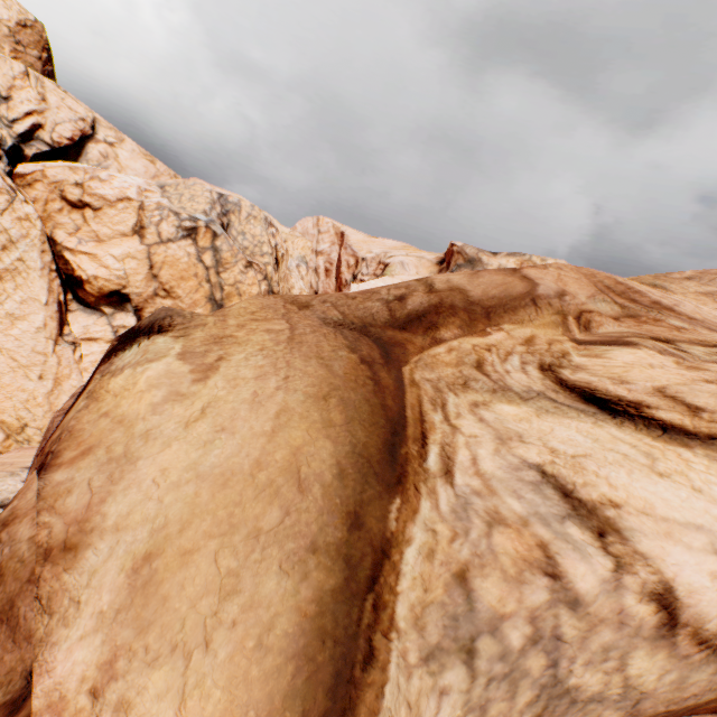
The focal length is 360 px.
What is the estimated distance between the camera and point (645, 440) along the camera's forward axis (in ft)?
10.5

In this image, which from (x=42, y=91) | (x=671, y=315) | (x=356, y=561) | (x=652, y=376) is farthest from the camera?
(x=42, y=91)

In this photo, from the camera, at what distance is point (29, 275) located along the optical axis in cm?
2136

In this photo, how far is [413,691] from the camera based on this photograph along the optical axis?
1.81m

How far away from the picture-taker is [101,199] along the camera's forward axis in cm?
2527

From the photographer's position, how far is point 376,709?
1.73m

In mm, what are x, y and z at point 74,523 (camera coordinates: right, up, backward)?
(-1710, -995, -2158)

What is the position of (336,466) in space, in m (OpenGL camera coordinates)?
(-0.16, -0.80, -2.64)

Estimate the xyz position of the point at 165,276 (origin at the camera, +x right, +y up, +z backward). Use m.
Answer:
(-14.81, 6.31, -27.47)

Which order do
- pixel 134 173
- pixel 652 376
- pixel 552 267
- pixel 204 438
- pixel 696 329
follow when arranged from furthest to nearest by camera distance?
pixel 134 173
pixel 552 267
pixel 696 329
pixel 652 376
pixel 204 438

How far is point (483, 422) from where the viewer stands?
144 inches

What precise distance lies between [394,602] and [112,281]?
96.2 ft

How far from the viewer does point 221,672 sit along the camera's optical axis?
1.67 metres

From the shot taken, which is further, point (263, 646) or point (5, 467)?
point (5, 467)

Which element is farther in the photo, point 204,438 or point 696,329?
point 696,329

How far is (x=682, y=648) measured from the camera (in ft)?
6.64

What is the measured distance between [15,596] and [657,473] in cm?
664

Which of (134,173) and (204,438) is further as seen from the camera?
(134,173)

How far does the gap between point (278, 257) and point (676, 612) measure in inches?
1546

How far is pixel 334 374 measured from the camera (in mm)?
3568

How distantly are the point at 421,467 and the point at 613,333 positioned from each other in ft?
16.0

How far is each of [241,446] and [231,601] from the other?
97 centimetres

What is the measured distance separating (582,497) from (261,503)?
2.30 metres
